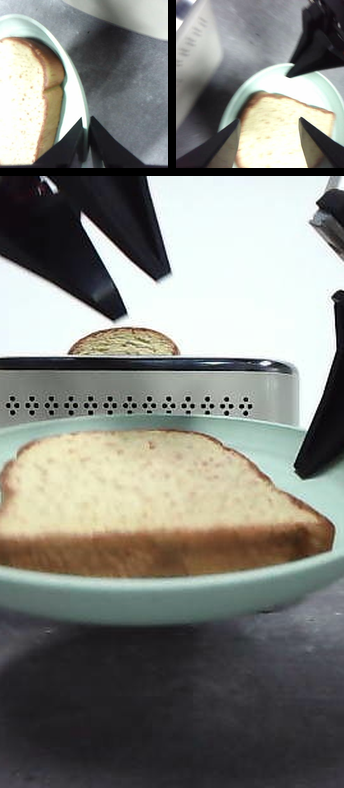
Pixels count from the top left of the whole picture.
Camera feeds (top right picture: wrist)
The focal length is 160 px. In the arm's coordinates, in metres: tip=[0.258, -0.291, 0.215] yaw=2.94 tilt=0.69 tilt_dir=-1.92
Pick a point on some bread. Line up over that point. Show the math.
Bread: pixel (274, 147)
Spot straight below the gripper: (264, 127)
Offset right in the picture ≈ 0.012 m
Offset up in the picture ≈ -0.021 m
Picture right, in the arm's axes = (cos(yaw), sin(yaw)) = (cos(2.94), sin(2.94)) = (-0.980, 0.200)
Picture up, in the arm's axes = (-sin(yaw), cos(yaw)) = (-0.200, -0.980)
Move = offset right × picture right + offset up × picture up = 0.012 × (-0.980, 0.200) + (-0.021) × (-0.200, -0.980) = (-0.008, 0.023) m
Goal = tip + move = (0.258, -0.291) + (-0.008, 0.023) = (0.250, -0.268) m
Distance to move = √((-0.008)² + 0.023²) = 0.024 m
Lined up before moving (within 0.02 m)? 0.024 ≥ 0.02, so no
